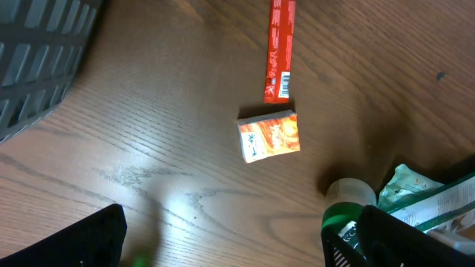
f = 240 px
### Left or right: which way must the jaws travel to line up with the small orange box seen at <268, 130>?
right

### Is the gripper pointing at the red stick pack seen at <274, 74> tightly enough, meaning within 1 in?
No.

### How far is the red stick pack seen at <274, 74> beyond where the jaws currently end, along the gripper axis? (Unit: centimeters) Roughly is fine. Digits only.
23

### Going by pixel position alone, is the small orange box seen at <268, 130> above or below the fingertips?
Above.

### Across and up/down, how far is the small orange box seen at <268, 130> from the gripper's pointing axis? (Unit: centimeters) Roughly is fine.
right: 4, down: 5

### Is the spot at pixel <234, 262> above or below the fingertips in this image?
Below.

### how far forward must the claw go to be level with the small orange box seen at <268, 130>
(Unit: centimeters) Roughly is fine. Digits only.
20

